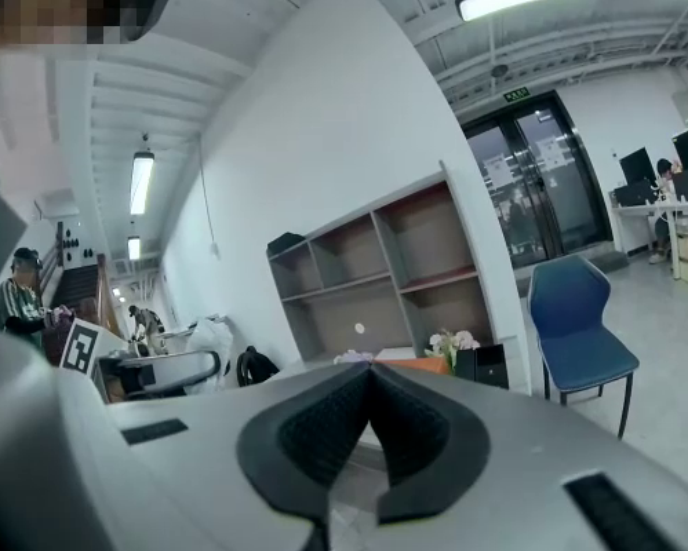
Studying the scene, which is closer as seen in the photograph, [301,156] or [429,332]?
[429,332]

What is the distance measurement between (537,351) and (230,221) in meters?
2.54

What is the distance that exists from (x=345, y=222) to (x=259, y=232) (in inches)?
29.15

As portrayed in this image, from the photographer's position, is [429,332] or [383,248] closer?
[383,248]

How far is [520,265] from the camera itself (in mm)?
2381

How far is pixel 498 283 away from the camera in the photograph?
558mm

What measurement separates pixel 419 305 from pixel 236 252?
1333 mm

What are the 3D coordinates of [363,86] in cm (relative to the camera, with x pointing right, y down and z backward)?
(5.8, -77.8, -65.1)

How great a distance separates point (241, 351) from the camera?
1.79m

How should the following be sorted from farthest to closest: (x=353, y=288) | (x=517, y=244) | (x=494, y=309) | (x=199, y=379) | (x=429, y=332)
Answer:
(x=517, y=244) > (x=353, y=288) > (x=429, y=332) > (x=494, y=309) > (x=199, y=379)

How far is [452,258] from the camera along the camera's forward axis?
0.63m

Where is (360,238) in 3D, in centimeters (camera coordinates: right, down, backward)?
(6.6, -14.9, -83.1)

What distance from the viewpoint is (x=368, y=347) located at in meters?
0.93

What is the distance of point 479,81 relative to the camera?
159.0 cm

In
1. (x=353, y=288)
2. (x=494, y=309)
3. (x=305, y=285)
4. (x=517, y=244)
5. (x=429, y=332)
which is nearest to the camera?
(x=494, y=309)

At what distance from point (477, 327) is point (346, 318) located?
0.56 metres

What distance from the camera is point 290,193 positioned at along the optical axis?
3.276 feet

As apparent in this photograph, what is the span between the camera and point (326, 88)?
74.8 cm

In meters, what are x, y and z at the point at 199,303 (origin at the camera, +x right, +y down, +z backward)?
(-1.795, 0.370, -2.338)

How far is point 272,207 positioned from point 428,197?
2.770ft

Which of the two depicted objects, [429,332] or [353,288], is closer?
[429,332]

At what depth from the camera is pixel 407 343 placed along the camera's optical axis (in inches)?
31.75

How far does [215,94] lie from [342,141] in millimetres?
1647
